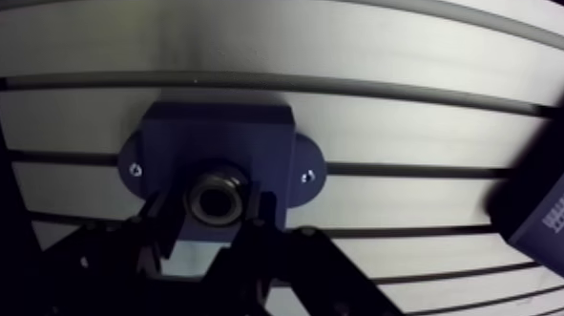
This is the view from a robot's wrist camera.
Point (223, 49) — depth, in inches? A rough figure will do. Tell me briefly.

The depth of point (223, 49) is 7 in.

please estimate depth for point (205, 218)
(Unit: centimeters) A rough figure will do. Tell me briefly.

In camera coordinates, point (205, 218) has a depth of 18 cm.

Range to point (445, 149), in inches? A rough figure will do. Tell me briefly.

The camera sees point (445, 149) at a depth of 8 in.

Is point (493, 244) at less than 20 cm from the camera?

No.

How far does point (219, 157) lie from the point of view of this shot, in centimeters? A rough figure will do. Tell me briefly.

Point (219, 157) is at a depth of 18 cm.

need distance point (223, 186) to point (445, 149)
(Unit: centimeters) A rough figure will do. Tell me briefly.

distance from point (223, 186) to point (445, 149) is roughly 14 cm

